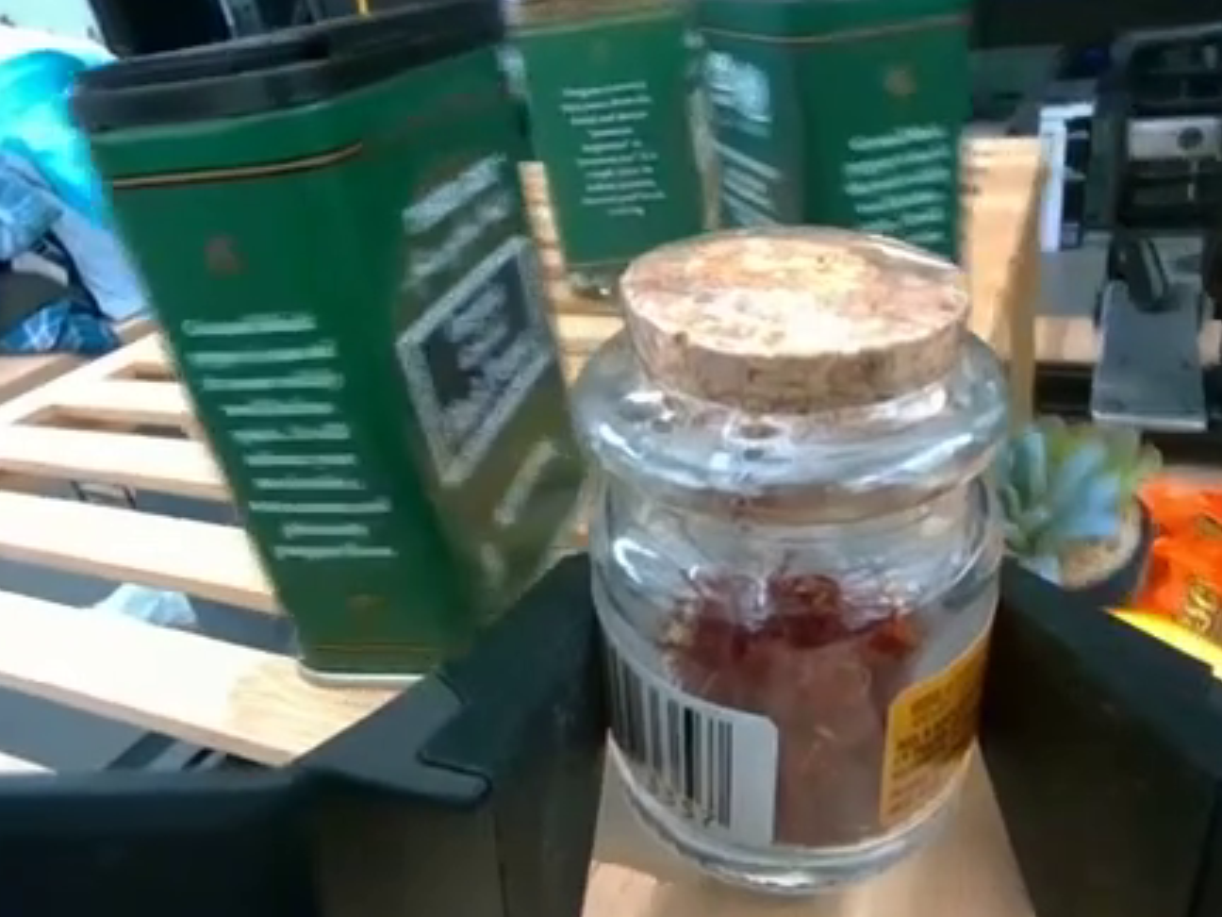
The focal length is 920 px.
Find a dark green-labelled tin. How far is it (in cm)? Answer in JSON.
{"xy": [329, 360], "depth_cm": 9.5}
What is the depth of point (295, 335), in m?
0.095
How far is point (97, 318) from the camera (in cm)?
92.9
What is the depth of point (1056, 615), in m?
0.088
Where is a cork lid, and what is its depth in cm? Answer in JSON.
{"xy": [796, 321], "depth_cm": 7.8}
